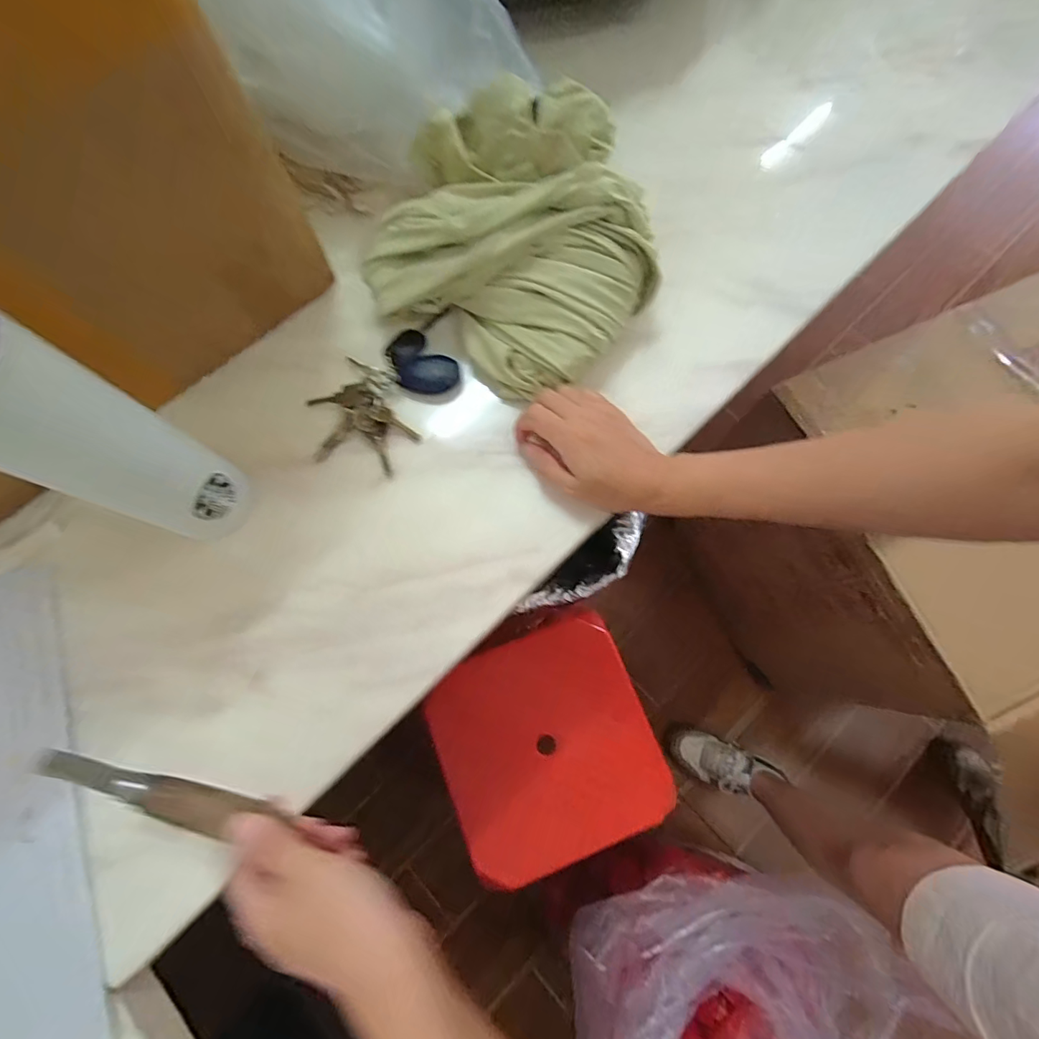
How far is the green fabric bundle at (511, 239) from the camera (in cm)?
41.2
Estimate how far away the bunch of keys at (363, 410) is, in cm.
42.1
